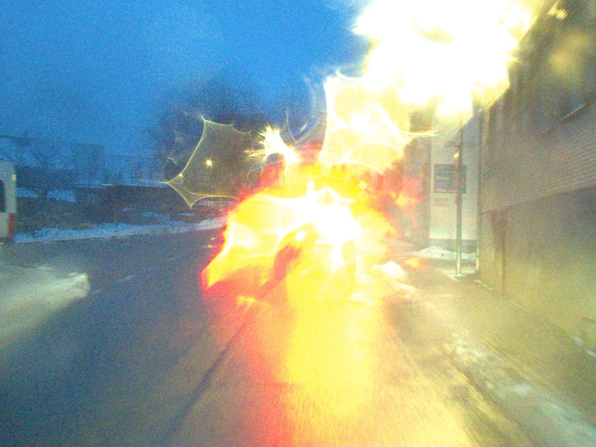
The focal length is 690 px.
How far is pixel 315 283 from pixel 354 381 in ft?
33.8

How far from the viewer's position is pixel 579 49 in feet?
29.8

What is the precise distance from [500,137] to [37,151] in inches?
1616

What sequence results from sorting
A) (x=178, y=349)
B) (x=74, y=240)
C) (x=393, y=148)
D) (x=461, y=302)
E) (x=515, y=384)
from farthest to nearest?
(x=393, y=148) > (x=74, y=240) > (x=461, y=302) > (x=178, y=349) > (x=515, y=384)

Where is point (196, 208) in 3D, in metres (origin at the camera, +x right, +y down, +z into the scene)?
(-10.75, -1.50, 74.05)

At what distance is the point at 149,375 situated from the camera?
7121mm

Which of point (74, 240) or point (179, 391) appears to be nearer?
point (179, 391)

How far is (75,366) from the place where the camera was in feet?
24.8

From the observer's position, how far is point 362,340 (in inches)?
359

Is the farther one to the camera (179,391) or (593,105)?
(593,105)

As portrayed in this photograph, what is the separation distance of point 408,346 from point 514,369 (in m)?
1.92

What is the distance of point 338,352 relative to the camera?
27.2ft

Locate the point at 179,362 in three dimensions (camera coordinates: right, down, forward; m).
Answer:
(-1.27, 1.43, 7.59)

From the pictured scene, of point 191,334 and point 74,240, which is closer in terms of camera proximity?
point 191,334

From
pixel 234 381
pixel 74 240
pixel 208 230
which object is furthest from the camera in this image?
pixel 208 230

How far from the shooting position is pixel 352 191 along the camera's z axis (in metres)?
54.2

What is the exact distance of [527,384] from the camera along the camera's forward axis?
6.16 metres

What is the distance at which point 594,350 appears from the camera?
7527 millimetres

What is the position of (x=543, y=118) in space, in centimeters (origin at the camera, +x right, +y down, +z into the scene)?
(384, -156, 1065)

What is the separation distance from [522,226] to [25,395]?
8.39 metres

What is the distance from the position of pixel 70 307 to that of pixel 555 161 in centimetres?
818

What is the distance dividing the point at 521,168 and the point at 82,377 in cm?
825

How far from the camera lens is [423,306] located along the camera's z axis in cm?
1175
